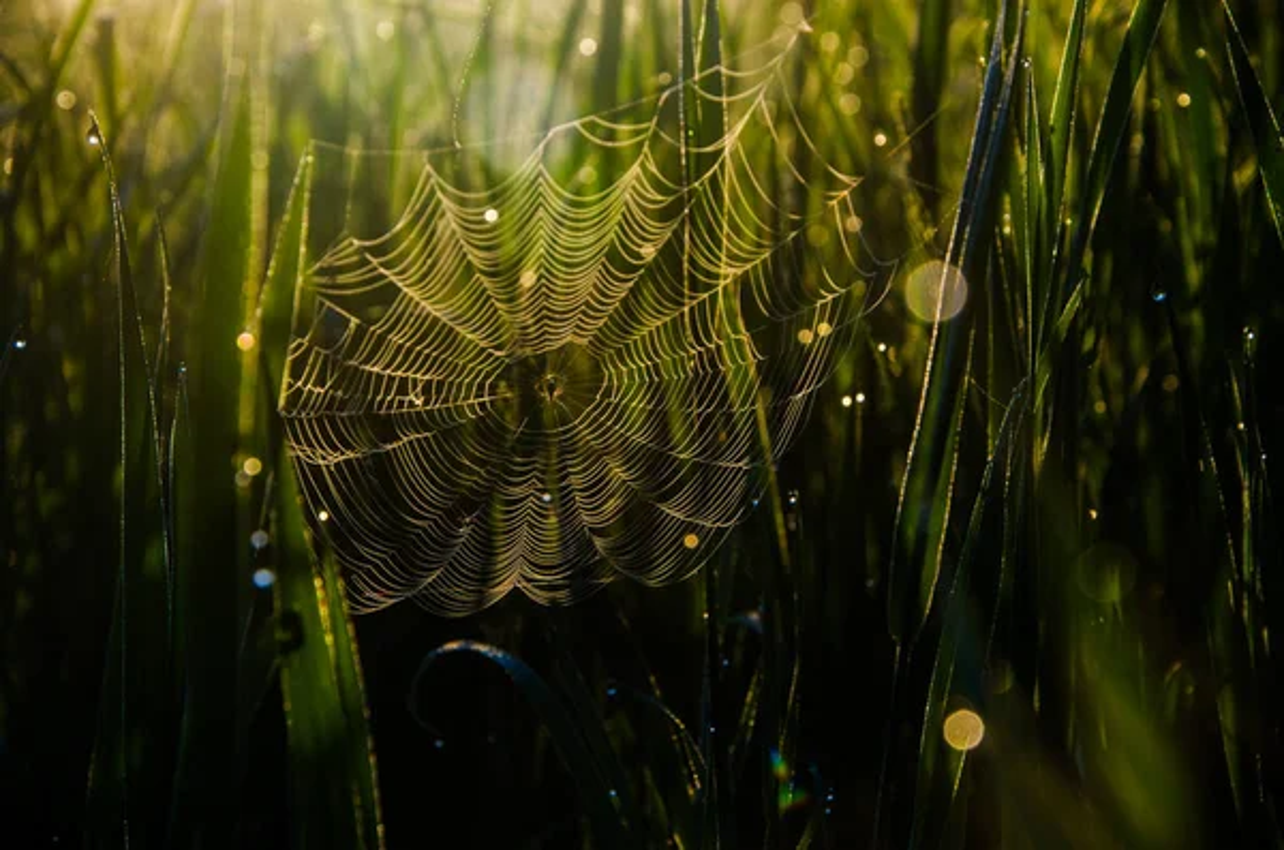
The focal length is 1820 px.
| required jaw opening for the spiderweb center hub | 1.2 inches |
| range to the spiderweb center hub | 21.2 inches |
